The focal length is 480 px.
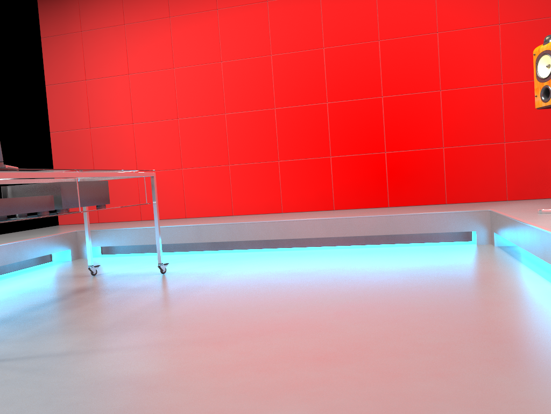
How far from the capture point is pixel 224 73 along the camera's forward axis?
463 cm

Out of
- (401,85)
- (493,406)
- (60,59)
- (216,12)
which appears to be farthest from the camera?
(60,59)

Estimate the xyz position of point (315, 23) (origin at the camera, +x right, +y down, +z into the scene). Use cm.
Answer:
(37, -169, 440)

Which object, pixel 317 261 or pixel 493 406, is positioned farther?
pixel 317 261

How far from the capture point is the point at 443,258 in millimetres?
3027

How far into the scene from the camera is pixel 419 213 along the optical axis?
353 centimetres

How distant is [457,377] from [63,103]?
4925 mm

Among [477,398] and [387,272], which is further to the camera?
[387,272]

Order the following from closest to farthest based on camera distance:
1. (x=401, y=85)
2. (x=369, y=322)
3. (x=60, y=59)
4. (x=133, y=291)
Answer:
(x=369, y=322) < (x=133, y=291) < (x=401, y=85) < (x=60, y=59)

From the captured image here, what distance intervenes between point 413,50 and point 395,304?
2.91 m

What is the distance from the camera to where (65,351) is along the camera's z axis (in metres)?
1.74

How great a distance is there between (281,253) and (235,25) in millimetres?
2309

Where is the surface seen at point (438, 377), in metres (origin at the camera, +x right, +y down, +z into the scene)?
(0.44, 0.46, 1.30)

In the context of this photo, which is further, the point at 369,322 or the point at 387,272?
the point at 387,272

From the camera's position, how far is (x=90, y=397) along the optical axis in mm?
1329

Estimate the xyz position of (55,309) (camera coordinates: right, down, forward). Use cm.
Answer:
(-110, 51, 239)

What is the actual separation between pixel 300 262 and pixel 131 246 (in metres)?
1.83

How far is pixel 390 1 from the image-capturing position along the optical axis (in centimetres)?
423

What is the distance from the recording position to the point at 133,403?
1.27 metres

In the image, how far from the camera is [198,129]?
4.74 meters

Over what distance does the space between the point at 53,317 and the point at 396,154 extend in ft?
10.3

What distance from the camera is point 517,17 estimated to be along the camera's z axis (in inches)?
158

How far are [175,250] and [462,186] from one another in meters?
2.59
